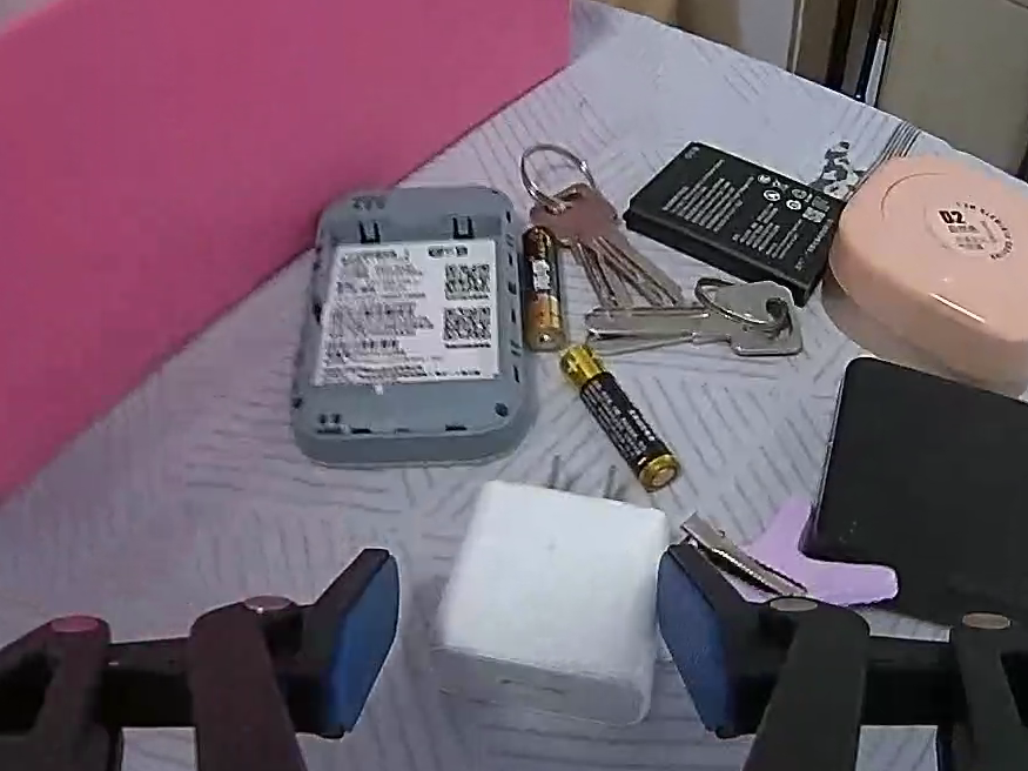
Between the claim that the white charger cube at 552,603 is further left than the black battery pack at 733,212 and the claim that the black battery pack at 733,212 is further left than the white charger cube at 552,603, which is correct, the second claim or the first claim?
The first claim.
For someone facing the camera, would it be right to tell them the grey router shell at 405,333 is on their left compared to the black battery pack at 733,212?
No.
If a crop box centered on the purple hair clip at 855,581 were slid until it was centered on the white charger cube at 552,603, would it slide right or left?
Left.
